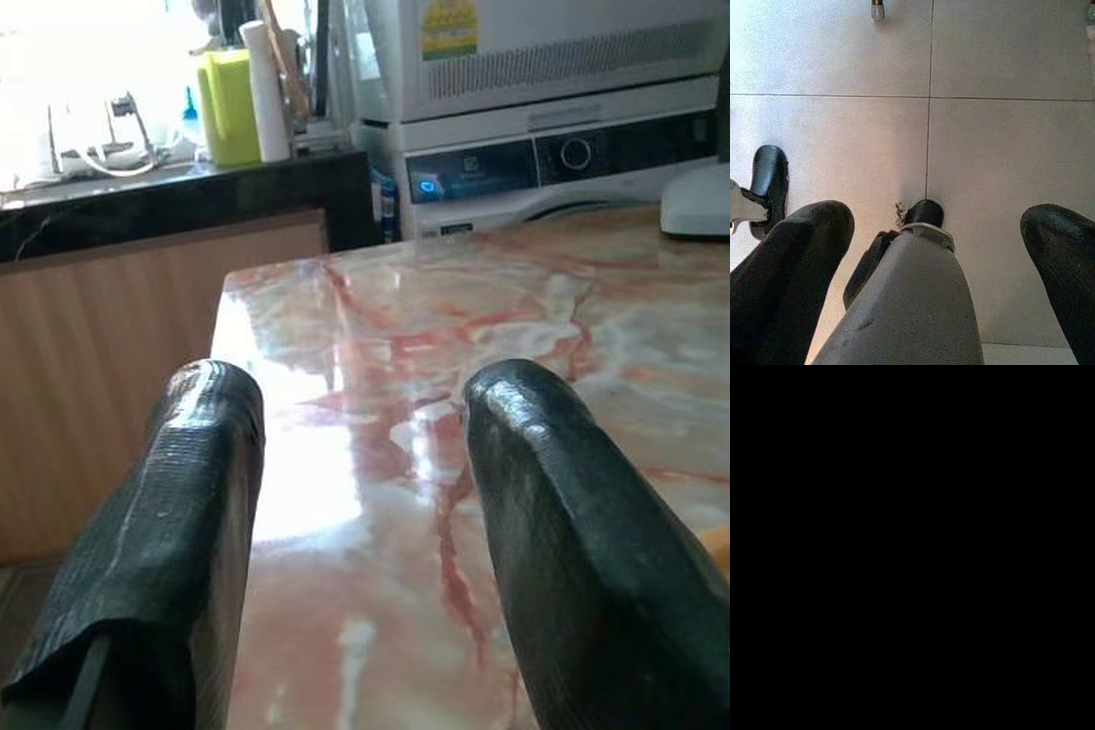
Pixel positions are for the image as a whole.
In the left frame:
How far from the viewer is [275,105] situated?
3.604ft

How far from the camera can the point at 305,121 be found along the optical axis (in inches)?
45.24

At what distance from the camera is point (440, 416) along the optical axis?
0.427m

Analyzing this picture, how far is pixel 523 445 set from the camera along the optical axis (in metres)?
0.084

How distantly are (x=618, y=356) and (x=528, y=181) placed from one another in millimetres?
663

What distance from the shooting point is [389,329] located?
58.5 cm

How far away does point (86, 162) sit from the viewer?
1441mm

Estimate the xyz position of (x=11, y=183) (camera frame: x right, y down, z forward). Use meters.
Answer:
(-0.859, -0.442, 1.431)

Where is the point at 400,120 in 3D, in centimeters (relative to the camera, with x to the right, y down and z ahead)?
(5.9, -40.9, 103.2)

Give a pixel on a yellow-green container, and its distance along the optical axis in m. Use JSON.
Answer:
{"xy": [230, 106], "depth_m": 1.110}

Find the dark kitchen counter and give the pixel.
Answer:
(106, 200)

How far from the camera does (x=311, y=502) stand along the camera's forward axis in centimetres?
35.4

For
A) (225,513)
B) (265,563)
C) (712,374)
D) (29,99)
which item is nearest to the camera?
(225,513)

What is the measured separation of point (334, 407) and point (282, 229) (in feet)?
2.473

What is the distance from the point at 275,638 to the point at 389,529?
0.084 meters

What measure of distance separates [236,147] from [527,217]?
55.4cm

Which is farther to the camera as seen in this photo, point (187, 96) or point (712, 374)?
point (187, 96)

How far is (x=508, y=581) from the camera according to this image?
8.6 centimetres

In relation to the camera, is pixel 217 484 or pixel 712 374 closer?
pixel 217 484
